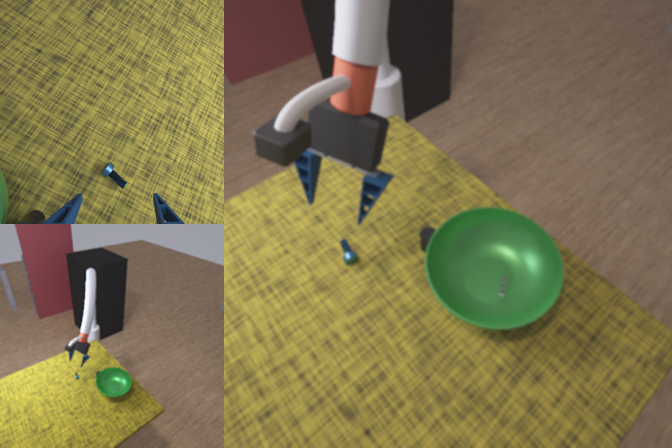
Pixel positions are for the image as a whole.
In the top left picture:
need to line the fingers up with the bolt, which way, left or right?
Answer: left
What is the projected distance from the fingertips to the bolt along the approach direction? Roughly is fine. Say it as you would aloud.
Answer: eighty-six millimetres
